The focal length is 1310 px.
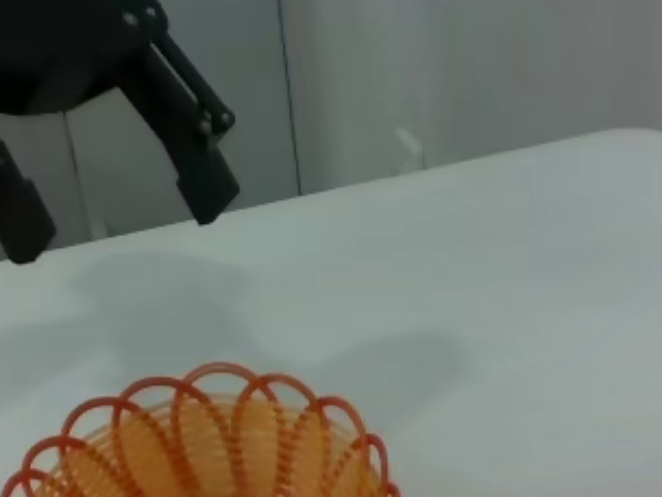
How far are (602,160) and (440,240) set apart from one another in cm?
14.7

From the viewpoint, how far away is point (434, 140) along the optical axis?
59.19 inches

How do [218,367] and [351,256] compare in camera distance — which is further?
[351,256]

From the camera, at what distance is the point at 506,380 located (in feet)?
1.995

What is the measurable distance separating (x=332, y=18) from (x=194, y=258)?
1.039m

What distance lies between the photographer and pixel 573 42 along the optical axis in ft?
3.767

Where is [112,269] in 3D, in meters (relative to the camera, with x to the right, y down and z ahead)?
(-0.123, 0.011, 0.739)

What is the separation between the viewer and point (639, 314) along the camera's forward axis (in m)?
0.656

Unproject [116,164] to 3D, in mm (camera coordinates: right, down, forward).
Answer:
(-325, -127, 2004)

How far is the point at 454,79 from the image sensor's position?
1.414 metres

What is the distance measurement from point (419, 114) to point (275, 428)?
1.062m

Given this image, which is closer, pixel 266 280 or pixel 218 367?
pixel 218 367

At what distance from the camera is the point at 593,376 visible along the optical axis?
23.94 inches

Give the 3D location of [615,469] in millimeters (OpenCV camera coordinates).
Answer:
(116, 91, 543)

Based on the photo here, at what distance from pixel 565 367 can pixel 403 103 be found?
0.974m

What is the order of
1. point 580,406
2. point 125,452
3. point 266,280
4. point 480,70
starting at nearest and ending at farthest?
point 125,452 → point 580,406 → point 266,280 → point 480,70

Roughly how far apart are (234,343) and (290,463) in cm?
16.8

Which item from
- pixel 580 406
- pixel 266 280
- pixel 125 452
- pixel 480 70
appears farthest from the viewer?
pixel 480 70

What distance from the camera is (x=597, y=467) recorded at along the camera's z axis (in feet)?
1.787

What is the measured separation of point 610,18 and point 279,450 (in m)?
0.685

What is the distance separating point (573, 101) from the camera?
1173 millimetres

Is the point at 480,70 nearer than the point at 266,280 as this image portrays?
No

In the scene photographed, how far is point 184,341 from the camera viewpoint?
65.8cm
